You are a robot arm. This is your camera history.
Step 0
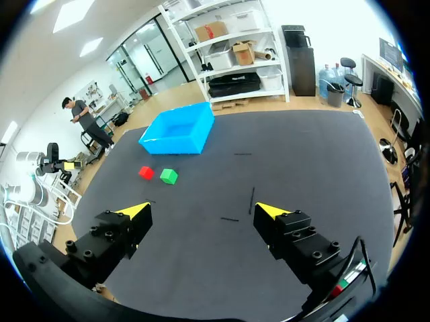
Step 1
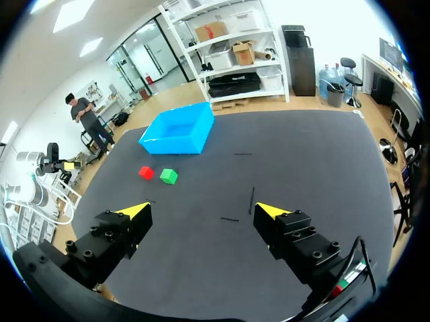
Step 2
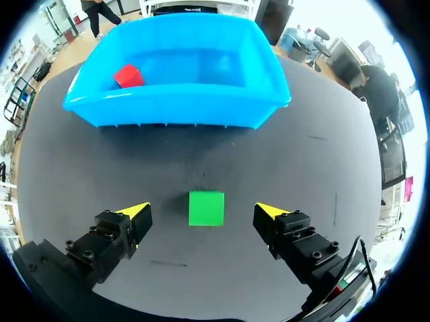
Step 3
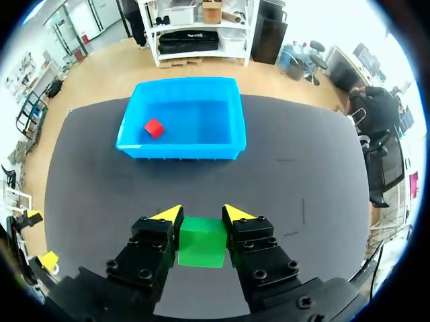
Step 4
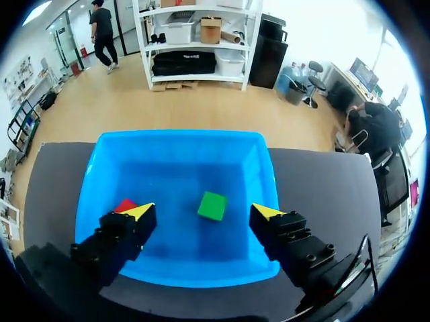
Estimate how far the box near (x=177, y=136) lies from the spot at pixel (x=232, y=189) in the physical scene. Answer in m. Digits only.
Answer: 0.11
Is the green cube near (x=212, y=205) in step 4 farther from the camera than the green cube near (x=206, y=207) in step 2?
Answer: Yes
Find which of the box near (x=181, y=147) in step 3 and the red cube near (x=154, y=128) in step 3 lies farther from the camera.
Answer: red cube
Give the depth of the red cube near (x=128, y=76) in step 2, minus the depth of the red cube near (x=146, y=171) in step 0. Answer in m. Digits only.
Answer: -0.27
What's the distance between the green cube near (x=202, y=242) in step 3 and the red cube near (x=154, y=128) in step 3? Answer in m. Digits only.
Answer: 0.24
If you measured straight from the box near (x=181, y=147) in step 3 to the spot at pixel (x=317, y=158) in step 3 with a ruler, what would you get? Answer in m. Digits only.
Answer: 0.33
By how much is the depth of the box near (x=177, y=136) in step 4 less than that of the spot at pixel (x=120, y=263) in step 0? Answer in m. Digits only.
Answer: 0.08
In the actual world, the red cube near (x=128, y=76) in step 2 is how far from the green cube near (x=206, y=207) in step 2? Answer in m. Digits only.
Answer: 0.18
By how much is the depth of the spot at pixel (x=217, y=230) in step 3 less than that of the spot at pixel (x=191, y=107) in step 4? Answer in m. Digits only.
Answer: 1.26
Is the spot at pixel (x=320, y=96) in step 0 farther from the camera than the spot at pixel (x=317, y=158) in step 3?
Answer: Yes
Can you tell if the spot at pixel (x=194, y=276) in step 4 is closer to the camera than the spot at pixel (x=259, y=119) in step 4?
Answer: Yes
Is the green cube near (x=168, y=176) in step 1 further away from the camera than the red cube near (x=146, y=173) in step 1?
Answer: No
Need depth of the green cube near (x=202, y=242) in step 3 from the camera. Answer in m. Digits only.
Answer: 0.09
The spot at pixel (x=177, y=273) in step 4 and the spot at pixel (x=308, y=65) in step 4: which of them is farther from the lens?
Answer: spot at pixel (x=308, y=65) in step 4
